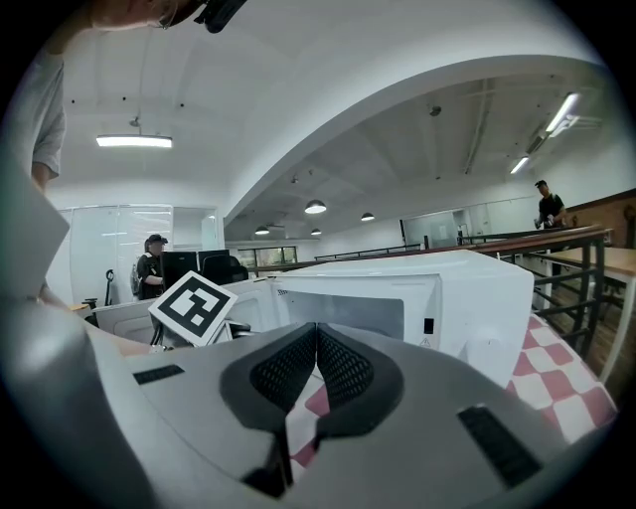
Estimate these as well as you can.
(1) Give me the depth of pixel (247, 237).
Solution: 5.693 m
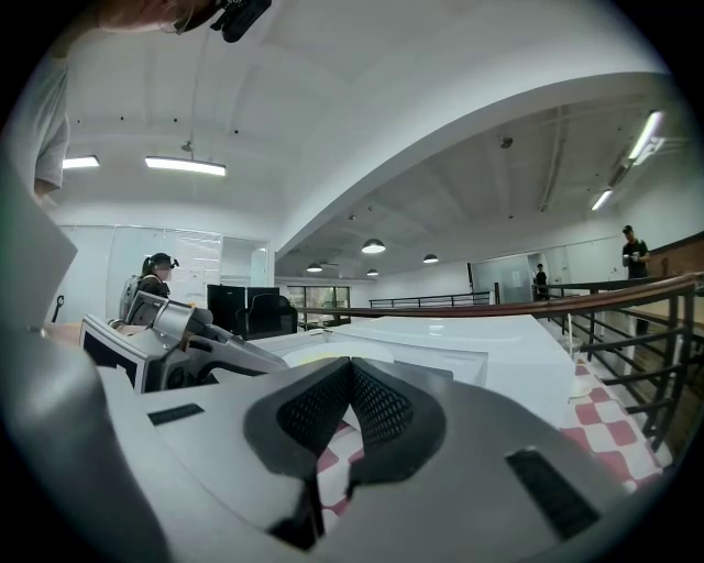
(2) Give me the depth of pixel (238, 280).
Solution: 2.887 m
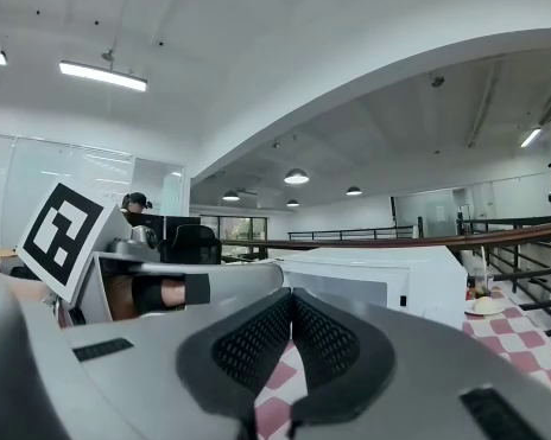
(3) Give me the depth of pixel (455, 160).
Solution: 3.757 m
